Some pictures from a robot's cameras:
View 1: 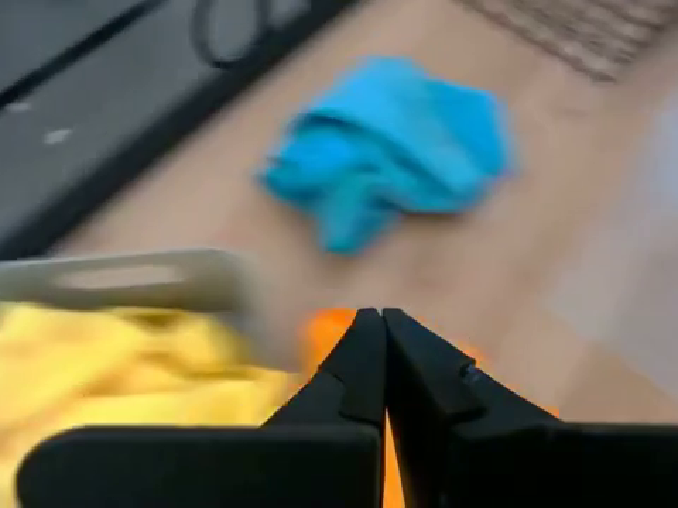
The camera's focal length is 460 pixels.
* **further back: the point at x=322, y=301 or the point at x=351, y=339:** The point at x=322, y=301
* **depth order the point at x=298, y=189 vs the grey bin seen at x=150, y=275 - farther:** The point at x=298, y=189
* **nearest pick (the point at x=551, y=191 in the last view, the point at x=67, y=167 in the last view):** The point at x=551, y=191 in the last view
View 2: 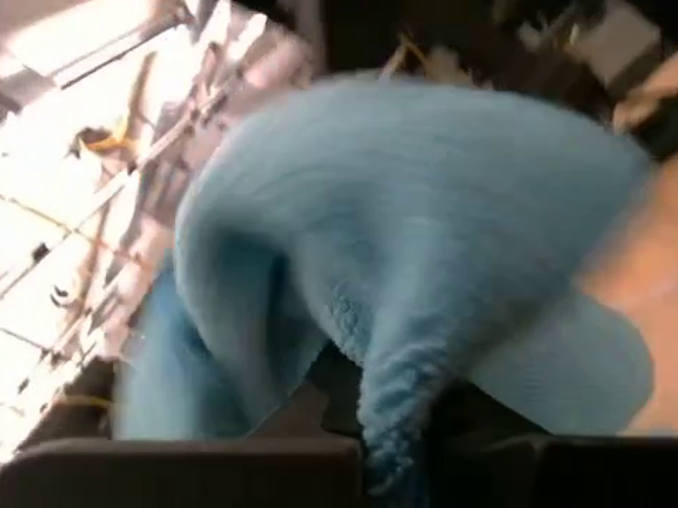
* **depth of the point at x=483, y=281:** 8.1 centimeters
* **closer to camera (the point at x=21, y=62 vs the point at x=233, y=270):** The point at x=233, y=270
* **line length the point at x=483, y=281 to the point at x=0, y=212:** 393.0 centimeters
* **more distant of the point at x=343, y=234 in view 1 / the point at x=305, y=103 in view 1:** The point at x=305, y=103 in view 1
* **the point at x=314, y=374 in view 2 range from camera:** 7.2 centimeters
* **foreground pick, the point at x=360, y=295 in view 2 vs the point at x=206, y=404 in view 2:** The point at x=360, y=295 in view 2
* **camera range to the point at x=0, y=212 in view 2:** 317.6 centimeters
